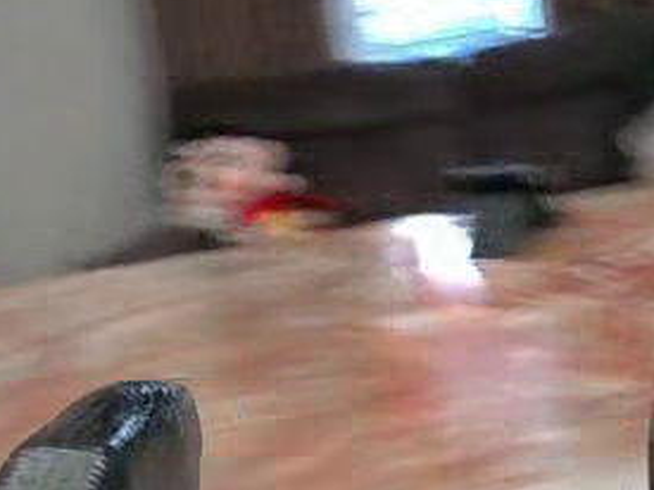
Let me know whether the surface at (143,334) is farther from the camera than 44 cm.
Yep.
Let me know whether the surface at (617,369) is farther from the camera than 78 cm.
Nope.
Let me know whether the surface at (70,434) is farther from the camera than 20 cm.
Nope.
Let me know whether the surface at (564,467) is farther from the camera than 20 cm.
Yep.
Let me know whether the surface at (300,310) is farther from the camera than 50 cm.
Yep.
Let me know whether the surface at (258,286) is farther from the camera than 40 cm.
Yep.
